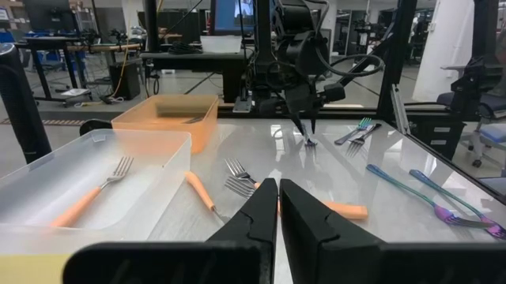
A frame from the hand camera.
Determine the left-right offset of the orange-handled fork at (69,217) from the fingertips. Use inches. left by 9.7
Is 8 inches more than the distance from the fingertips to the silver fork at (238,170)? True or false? False
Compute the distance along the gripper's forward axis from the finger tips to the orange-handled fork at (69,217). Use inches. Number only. 6.9
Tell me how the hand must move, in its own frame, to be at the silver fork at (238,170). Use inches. left by 1.7, down by 6.1, forward by 13.4
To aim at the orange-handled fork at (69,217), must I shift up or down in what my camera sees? down
